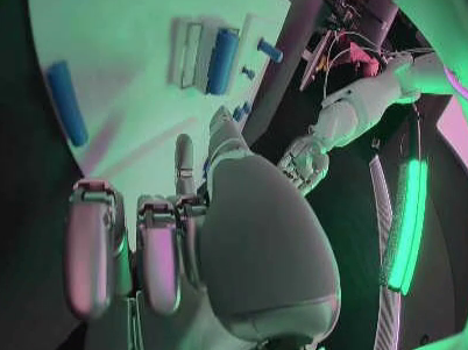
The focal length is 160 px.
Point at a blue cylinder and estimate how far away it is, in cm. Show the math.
Location: (222, 57)
Edges: (214, 93), (229, 31)
Apparent span = √((229 − 214)² + (93 − 31)²) = 64 px
Real span ≈ 5.9 cm
Depth = focal length × real span / apparent span = 160 × 5.9 / 64 = 14.8 cm
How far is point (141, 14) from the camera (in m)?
0.08
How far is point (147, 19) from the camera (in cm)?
8.9
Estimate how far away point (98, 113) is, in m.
0.10
